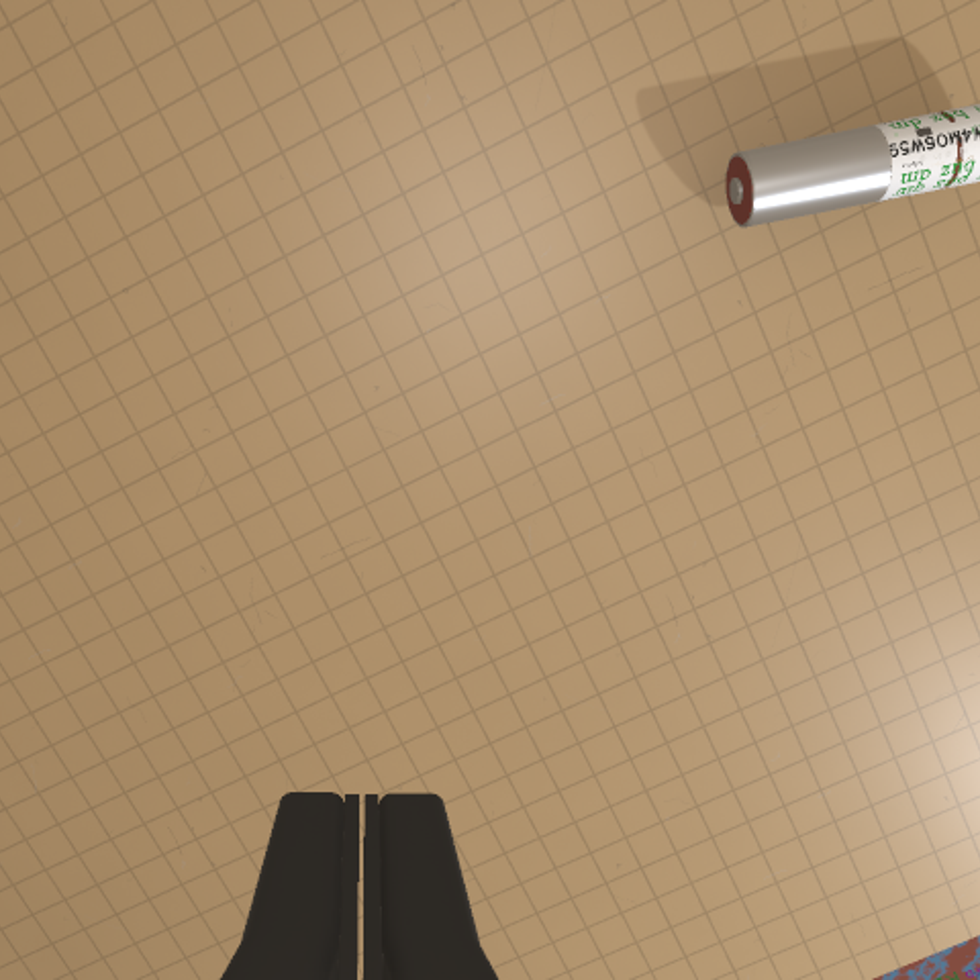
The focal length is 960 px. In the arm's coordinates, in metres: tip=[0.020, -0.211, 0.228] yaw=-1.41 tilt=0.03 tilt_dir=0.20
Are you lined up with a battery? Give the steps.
Battery: at (866, 164)
Where the gripper would land: (365, 524)
Offset right in the image ≈ 0.137 m
Offset up in the image ≈ 0.107 m
Image right, in the arm's axes = (cos(yaw), sin(yaw)) = (cos(-1.41), sin(-1.41)) = (0.160, -0.987)
Image up, in the arm's axes = (-sin(yaw), cos(yaw)) = (0.987, 0.160)
Move = offset right * image right + offset up * image up = 0.137 * (0.160, -0.987) + 0.107 * (0.987, 0.160) = (0.128, -0.118) m
Goal = tip + move = (0.020, -0.211) + (0.128, -0.118) = (0.148, -0.329) m
Length of the move = sqrt(0.128^2 + (-0.118)^2) = 0.174 m
Lined up (within 0.02 m)? 0.174 >= 0.02, so no
